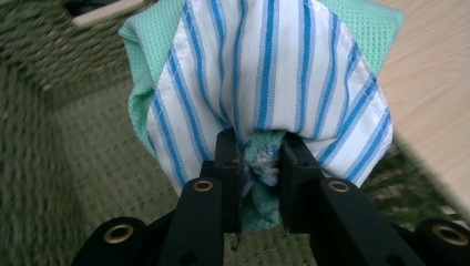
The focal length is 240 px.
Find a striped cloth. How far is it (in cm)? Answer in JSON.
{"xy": [266, 71], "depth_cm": 8.2}
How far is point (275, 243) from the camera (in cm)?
23.1
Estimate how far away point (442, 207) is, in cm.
14.3
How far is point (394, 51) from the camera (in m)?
0.32
